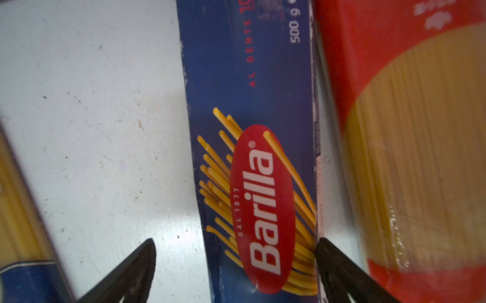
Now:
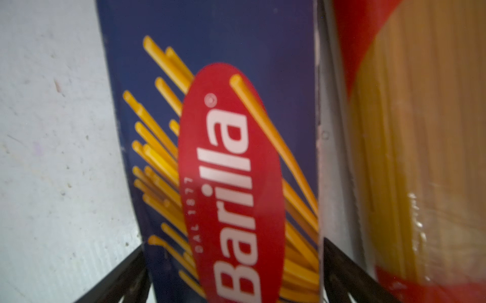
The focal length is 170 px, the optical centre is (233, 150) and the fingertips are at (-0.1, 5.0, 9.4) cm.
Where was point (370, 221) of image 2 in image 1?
[362, 224]
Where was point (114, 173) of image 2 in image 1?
[172, 184]
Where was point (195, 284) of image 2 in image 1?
[236, 258]
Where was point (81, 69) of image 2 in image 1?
[156, 113]
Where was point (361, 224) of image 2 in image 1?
[356, 227]
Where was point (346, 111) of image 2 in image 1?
[341, 144]
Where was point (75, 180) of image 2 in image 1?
[145, 188]
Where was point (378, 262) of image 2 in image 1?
[369, 257]
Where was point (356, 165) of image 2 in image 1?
[350, 183]
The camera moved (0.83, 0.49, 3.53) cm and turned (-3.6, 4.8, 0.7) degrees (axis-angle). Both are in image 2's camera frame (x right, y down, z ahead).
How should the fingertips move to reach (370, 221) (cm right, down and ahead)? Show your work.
In image 1: (362, 224)
Lens distortion: small
Corrected for the turn = (362, 224) rotated by (3.6, -4.8, -0.7) degrees = (339, 207)
Shift in x = 339 − 370 = -31 px
Pixels from centre = 339 − 233 = 106 px
Depth = (focal length × move right − pixels from centre × move ahead) ÷ shift = (170 × 0.83 − 106 × 3.53) ÷ (-31) = (141.1 − 374.18) ÷ (-31) = -233.08 ÷ (-31) = 7.5 cm
Right of the camera ≈ 6.1 cm
Down from the camera ≈ 2.9 cm
From the fingertips = (right, down, depth) − fingertips = (6.1, 2.9, 7.5) − (-0.1, 5.0, 9.4) = (6.2, -2.1, -1.9) cm
Between the fingers? no
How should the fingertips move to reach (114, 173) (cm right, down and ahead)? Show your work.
In image 1: (172, 184)
Lens distortion: small
Corrected for the turn = (172, 184) rotated by (3.6, -4.8, -0.7) degrees = (157, 175)
Shift in x = 157 − 114 = 43 px
Pixels from centre = 157 − 233 = -76 px
Depth = (focal length × move right − pixels from centre × move ahead) ÷ shift = (170 × 0.83 − (-76) × 3.53) ÷ 43 = (141.1 − (-268.28)) ÷ 43 = 409.38 ÷ 43 = 9.5 cm
Right of the camera = (x − centre x) × depth ÷ focal length = (114 − 233) × 9.5 ÷ 170 = -6.7 cm
Down from the camera = (y − centre y) × depth ÷ focal length = (173 − 150) × 9.5 ÷ 170 = 1.3 cm
From the fingertips = (right, down, depth) − fingertips = (-6.7, 1.3, 9.5) − (-0.1, 5.0, 9.4) = (-6.6, -3.7, 0.1) cm
Between the fingers? no
